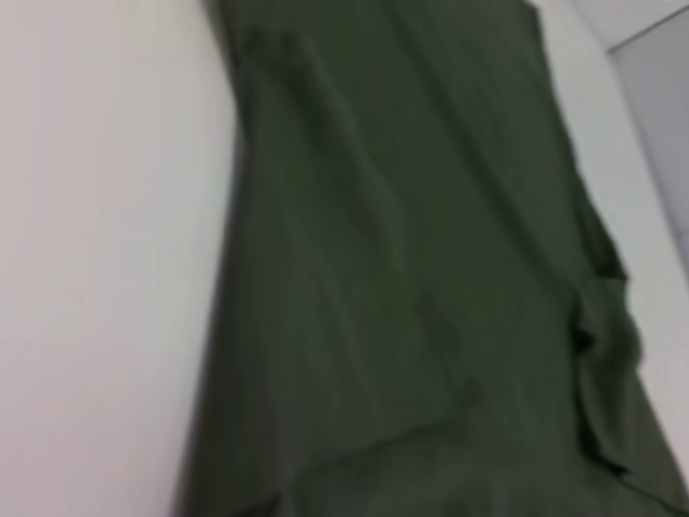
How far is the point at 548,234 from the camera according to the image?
1.849 ft

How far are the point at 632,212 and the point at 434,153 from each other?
51.5cm

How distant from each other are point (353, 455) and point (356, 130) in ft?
0.613

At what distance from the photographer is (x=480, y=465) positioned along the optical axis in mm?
342

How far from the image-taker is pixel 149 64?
0.268 metres

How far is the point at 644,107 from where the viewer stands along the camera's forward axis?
3.588ft

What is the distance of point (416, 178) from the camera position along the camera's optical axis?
1.348 feet

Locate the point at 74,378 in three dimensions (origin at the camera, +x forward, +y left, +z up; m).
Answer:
(0.194, 0.077, -0.034)

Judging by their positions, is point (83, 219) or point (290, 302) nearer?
point (83, 219)

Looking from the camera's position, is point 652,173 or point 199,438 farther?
point 652,173

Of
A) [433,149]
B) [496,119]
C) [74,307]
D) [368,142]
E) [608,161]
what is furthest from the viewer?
[608,161]

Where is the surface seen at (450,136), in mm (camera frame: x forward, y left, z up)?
(479, -83, 93)

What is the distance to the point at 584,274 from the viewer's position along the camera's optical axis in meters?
0.598

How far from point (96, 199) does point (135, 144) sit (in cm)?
3.3

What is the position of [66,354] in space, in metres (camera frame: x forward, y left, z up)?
(0.194, 0.080, -0.027)

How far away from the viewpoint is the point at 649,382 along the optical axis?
0.635 meters

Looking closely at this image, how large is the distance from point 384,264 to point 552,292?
0.760 feet

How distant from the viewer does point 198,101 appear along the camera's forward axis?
0.283 meters

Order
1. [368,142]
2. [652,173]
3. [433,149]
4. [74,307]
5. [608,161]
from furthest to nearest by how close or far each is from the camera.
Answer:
[652,173] > [608,161] > [433,149] > [368,142] > [74,307]

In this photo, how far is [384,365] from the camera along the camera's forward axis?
1.002ft

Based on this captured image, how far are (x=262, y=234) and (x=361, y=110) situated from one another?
0.485 feet

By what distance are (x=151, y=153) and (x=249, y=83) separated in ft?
0.235

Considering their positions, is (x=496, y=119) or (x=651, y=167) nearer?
(x=496, y=119)
